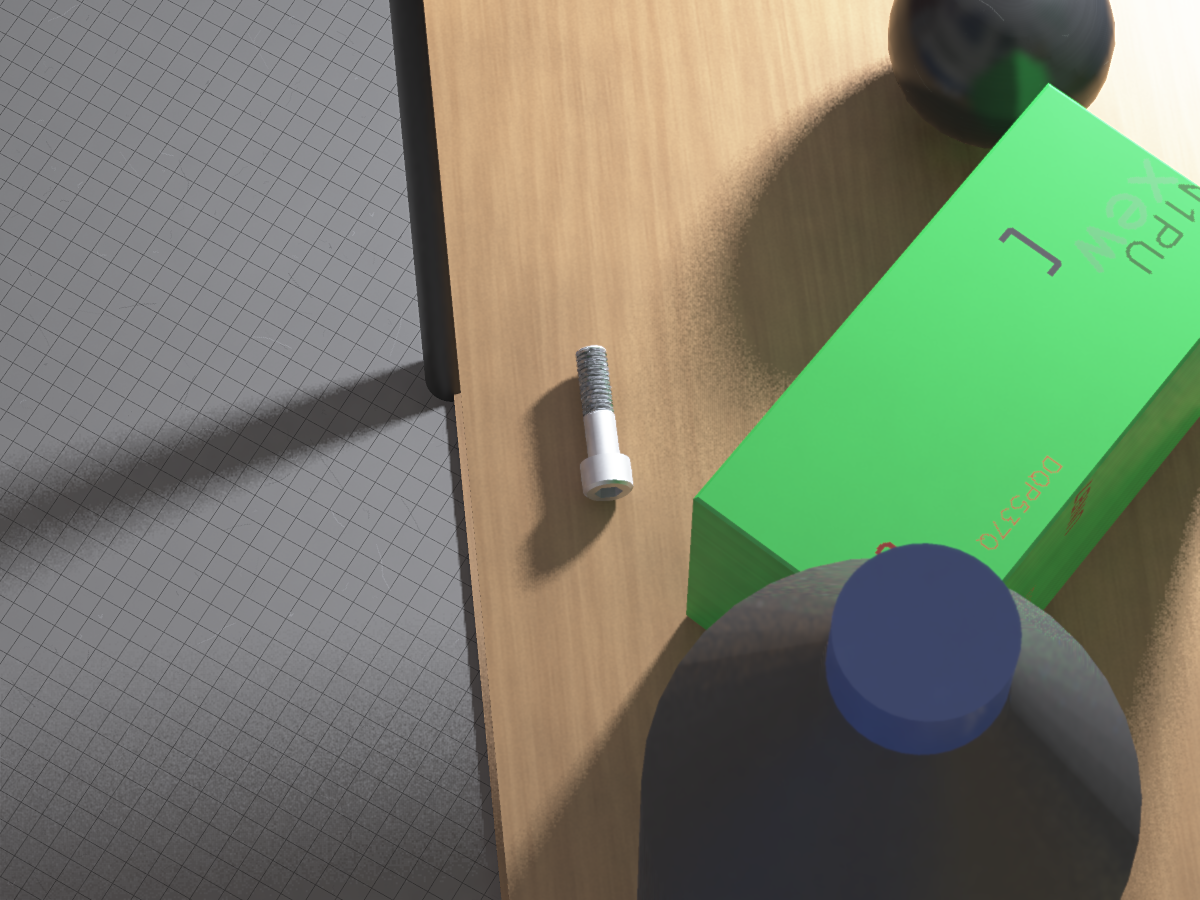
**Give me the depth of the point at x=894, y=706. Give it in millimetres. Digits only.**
609

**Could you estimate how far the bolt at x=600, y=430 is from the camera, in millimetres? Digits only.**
956

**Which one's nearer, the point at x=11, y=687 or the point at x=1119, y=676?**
point at x=1119, y=676

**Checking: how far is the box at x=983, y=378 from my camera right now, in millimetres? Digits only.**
891

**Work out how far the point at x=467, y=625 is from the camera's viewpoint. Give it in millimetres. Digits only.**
1277

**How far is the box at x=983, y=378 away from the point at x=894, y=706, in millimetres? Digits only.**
290

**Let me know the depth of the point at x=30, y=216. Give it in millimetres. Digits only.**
1336

